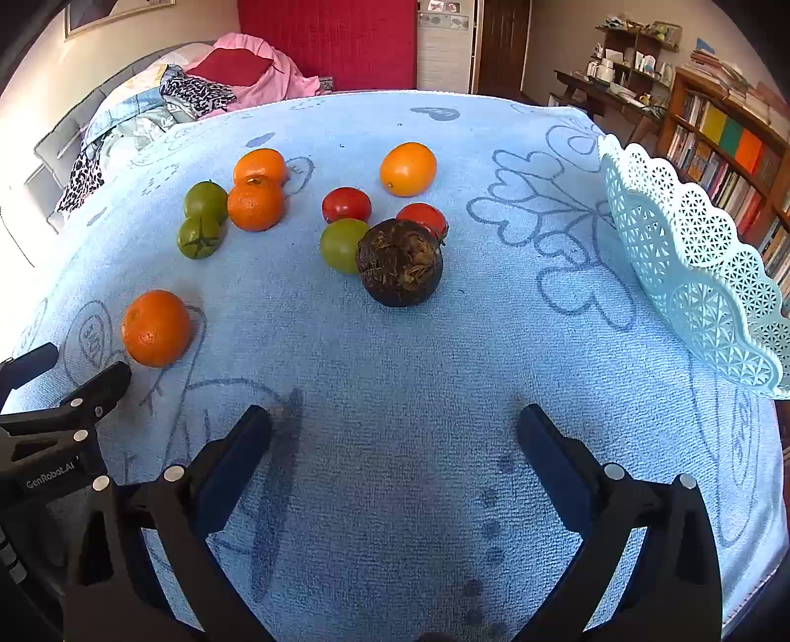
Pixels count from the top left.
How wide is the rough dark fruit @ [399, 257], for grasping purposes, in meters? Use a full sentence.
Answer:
The breadth of the rough dark fruit @ [399, 257] is about 0.036 m.
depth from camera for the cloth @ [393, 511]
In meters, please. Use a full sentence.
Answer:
The distance between the lens and the cloth @ [393, 511] is 0.091 m.
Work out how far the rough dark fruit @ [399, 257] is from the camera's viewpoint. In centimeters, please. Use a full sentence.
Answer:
In this image, the depth of the rough dark fruit @ [399, 257] is roughly 12.0 cm.
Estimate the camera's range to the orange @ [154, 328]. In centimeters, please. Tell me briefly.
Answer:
From the lens, the orange @ [154, 328] is about 10.5 cm away.
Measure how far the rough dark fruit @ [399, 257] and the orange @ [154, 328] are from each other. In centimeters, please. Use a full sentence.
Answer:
The vector from the rough dark fruit @ [399, 257] to the orange @ [154, 328] has a length of 11.3 cm.
